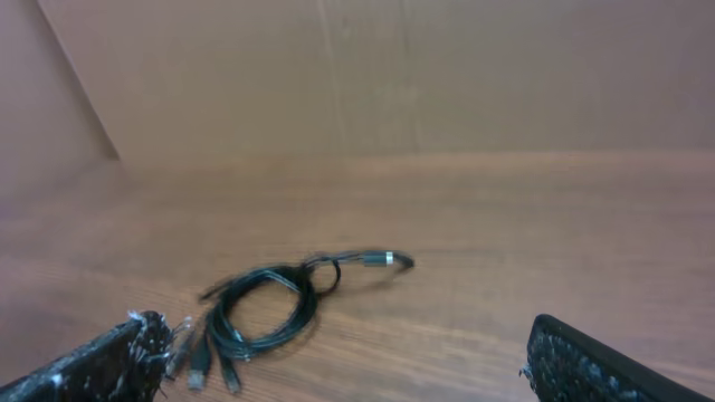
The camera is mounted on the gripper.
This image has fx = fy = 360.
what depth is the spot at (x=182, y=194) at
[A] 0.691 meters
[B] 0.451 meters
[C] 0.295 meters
A
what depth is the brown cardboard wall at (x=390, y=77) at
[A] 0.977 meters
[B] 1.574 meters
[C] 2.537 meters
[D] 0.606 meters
D
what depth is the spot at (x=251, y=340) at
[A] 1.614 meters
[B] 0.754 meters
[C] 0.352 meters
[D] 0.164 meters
C
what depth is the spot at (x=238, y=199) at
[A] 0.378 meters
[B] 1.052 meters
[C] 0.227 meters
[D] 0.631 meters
D
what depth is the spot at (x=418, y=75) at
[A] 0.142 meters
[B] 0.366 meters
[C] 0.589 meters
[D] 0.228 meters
C
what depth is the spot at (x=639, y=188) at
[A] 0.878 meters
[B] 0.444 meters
B
